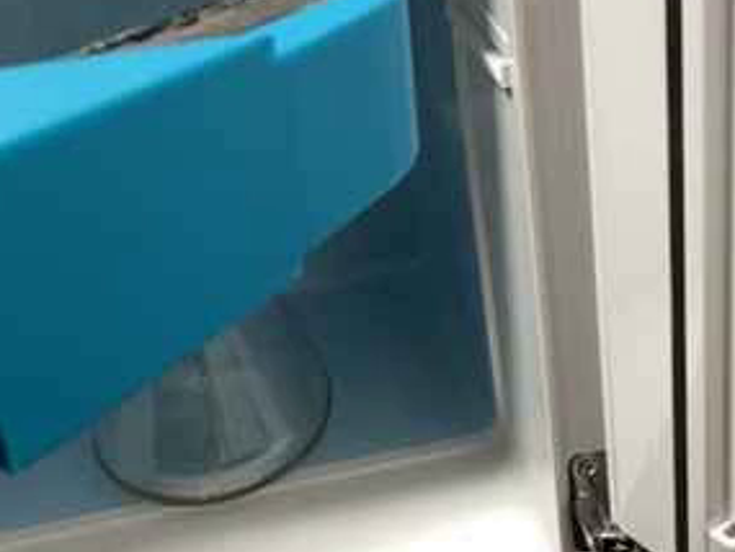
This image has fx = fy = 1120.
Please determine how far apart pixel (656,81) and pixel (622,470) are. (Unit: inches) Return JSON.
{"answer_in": 4.7}
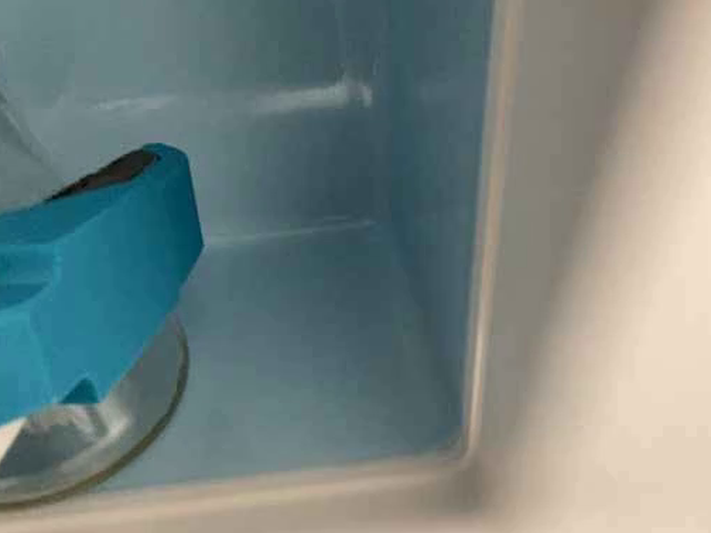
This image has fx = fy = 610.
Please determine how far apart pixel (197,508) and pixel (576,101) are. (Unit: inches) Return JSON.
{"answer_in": 5.9}
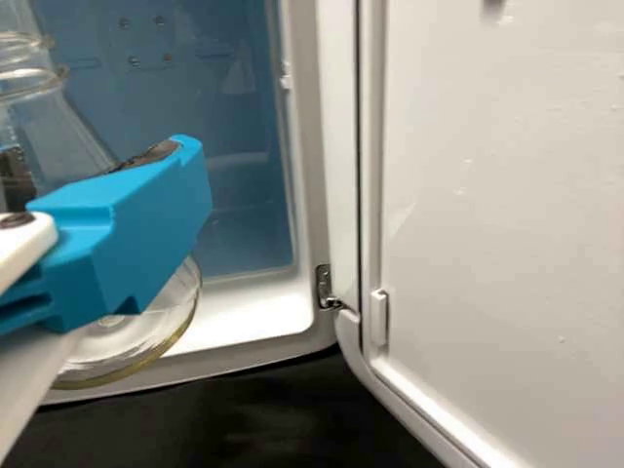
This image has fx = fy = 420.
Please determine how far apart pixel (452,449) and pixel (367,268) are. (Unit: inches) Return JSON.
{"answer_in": 3.9}
